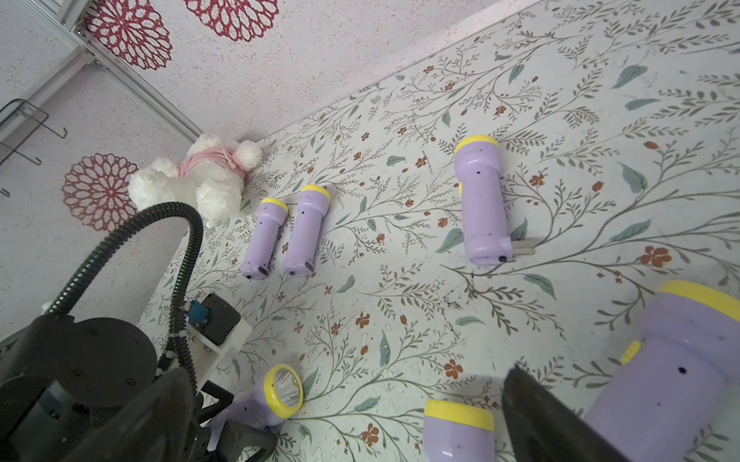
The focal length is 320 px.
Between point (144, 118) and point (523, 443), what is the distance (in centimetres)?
95.9

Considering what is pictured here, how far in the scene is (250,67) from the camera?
65.8 cm

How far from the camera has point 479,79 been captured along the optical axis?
44.4 centimetres

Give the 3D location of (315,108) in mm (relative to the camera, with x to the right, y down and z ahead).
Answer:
(-130, -270, 722)

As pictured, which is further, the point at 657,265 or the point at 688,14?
the point at 688,14

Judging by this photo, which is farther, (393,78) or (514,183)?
(393,78)

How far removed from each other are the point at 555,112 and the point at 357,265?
10.55 inches

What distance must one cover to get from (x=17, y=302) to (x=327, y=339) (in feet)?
2.047

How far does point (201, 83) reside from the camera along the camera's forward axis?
71.1 centimetres

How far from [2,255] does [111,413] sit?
25.56 inches

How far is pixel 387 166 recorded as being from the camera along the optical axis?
455 mm

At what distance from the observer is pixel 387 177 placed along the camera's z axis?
443mm

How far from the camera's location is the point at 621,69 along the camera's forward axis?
333mm

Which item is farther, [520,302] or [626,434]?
[520,302]

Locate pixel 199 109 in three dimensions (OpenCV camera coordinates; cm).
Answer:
(-44.6, -29.6, 78.0)

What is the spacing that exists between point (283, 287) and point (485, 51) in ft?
1.420

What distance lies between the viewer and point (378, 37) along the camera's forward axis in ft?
1.869

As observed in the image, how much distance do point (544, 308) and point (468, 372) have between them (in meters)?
0.075

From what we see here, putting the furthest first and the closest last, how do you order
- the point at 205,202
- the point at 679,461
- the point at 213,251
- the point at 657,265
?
1. the point at 213,251
2. the point at 205,202
3. the point at 657,265
4. the point at 679,461

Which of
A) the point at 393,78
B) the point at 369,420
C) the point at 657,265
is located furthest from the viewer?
the point at 393,78

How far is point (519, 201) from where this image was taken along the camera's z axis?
0.318 m

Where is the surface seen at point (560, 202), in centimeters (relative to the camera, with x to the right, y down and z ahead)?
(16.9, -2.5, 29.6)

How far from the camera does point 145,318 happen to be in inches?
24.97
